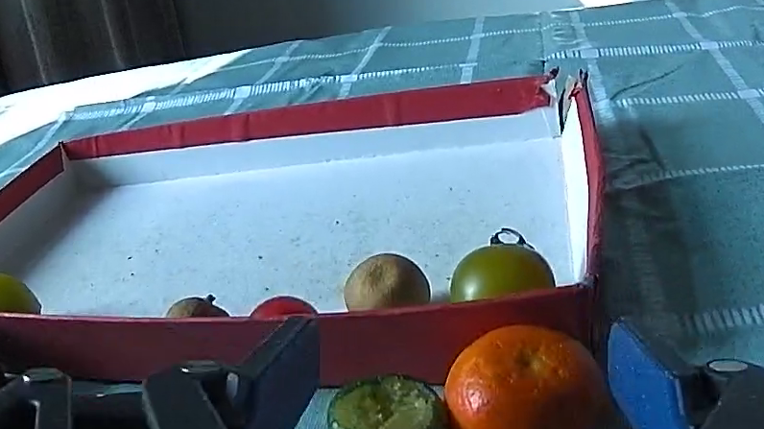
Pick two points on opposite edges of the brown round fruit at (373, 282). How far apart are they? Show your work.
Actual span ≈ 2.8 cm
Edge pixels: (344, 285), (426, 277)
Span in the image = √((426 - 344)² + (285 - 277)²) = 82 px
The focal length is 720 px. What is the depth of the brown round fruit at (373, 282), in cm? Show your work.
Distance = focal length × actual span / span in the image = 720 × 2.8 / 82 = 24.6 cm
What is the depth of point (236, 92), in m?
0.538
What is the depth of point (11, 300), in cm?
24.8
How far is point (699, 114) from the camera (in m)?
0.382
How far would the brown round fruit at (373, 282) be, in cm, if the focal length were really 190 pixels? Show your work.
Distance = focal length × actual span / span in the image = 190 × 2.8 / 82 = 6.5 cm
